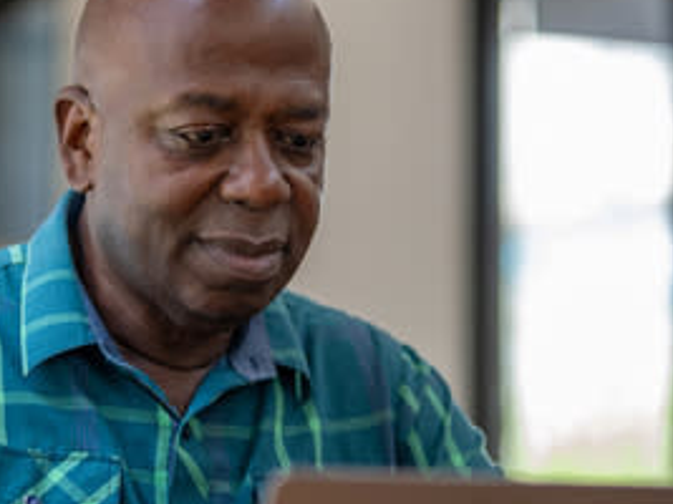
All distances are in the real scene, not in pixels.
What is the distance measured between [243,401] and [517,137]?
12.2 feet

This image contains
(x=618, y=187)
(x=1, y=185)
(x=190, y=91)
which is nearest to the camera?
(x=190, y=91)

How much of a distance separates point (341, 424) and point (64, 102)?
39 cm

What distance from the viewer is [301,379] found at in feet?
6.70

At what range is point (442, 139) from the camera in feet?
18.8

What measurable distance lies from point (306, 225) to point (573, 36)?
3642mm

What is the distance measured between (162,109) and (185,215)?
0.09 meters

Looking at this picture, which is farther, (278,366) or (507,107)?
(507,107)

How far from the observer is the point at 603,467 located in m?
5.26

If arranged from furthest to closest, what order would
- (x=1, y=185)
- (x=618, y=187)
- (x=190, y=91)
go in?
(x=1, y=185)
(x=618, y=187)
(x=190, y=91)

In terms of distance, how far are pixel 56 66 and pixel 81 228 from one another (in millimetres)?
3909

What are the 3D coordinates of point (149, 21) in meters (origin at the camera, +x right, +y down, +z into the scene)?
(-0.16, -0.20, 1.90)

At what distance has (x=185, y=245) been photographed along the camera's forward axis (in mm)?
1905

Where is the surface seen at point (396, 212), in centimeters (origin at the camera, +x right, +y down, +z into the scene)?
(15, -10, 562)

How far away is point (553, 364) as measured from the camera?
17.8ft

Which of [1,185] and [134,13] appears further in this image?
[1,185]

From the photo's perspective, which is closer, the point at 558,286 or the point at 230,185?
the point at 230,185

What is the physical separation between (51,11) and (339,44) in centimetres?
93

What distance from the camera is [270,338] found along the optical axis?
2049 millimetres

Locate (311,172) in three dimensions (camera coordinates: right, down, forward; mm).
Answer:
(-22, -69, 1937)

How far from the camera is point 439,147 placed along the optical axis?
5718 mm

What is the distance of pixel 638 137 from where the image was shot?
17.1ft

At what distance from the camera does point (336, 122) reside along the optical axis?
220 inches
